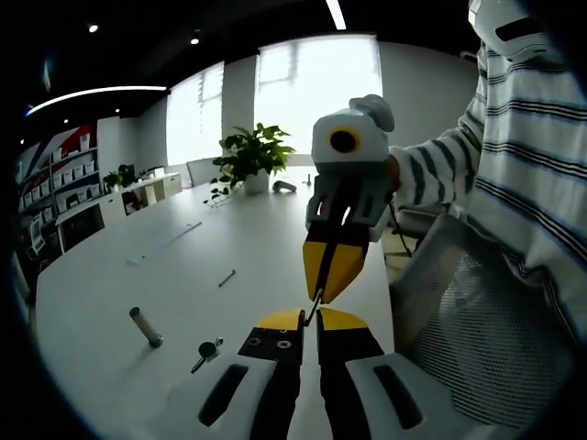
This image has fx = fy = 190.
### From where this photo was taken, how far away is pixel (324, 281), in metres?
0.143m

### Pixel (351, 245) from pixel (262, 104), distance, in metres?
2.958m

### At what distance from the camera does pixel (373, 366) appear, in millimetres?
51mm

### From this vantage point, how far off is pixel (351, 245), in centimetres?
14.8cm

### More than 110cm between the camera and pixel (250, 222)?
no

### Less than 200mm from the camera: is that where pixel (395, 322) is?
no

